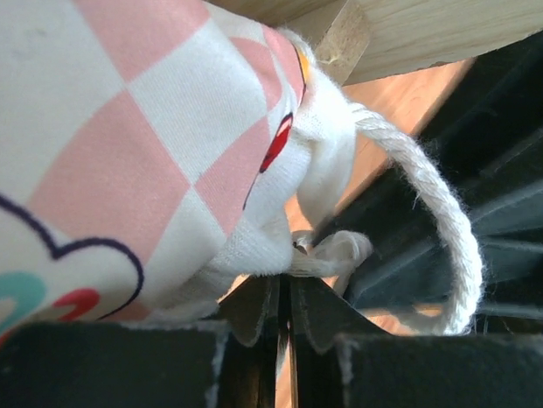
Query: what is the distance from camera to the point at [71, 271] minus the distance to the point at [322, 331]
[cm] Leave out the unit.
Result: -2.2
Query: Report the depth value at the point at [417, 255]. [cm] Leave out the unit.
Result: 8.9
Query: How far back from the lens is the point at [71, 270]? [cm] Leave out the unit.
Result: 4.8
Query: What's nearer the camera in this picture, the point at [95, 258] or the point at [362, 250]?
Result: point at [95, 258]
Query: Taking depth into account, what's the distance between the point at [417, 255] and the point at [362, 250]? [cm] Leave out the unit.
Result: 1.3
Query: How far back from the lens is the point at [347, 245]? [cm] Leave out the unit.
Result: 9.4
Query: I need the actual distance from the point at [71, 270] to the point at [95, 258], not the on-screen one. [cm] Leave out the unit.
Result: 0.3
